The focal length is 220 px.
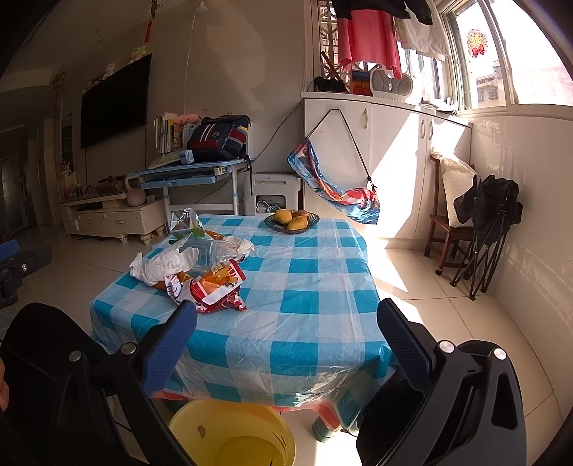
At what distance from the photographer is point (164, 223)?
5.368ft

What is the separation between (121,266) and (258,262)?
1317 mm

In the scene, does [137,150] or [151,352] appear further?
[137,150]

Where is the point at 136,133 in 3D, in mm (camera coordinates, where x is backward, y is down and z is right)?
(-1491, -978, -1369)

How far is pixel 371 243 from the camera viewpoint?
143.0cm

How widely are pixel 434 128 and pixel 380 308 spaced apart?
1.517 metres

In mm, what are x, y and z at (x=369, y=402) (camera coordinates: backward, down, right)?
(-227, 222, 113)

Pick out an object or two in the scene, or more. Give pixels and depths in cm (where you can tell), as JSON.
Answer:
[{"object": "red-orange snack bag", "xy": [215, 287], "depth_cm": 29.5}, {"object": "silver carton", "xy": [184, 222], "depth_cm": 35.3}, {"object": "yellow bucket", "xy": [233, 434]}, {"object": "blue-checked table", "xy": [315, 323], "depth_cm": 27.4}, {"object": "black bag", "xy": [480, 215]}, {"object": "clear plastic bottle", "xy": [215, 251]}]

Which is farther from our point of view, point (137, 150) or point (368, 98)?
point (137, 150)

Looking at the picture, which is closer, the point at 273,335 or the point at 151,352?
the point at 151,352

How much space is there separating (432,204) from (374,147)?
566 mm

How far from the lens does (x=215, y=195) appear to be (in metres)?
1.621

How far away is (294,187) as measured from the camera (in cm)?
133.7

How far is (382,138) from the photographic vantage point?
1.146 meters

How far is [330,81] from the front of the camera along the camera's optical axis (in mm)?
1274

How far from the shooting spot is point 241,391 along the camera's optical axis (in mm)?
270

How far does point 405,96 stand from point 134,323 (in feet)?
6.184

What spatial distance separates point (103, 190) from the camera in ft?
4.720
